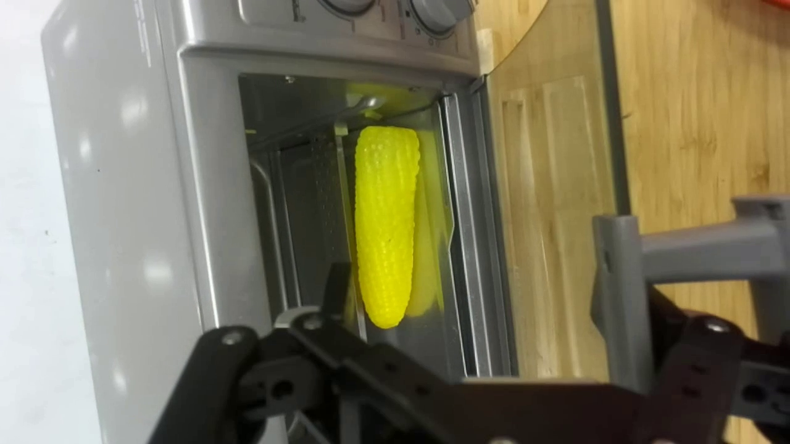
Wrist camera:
> how wide would u say the yellow corn toy at (387,145) is
Answer in centimeters.
4.5 cm
> Before I go further, how long is the yellow corn toy at (387,145), in centimeters?
15.8 cm
> What's the depth of the yellow corn toy at (387,145) in this frame, in centimeters?
32.5 cm
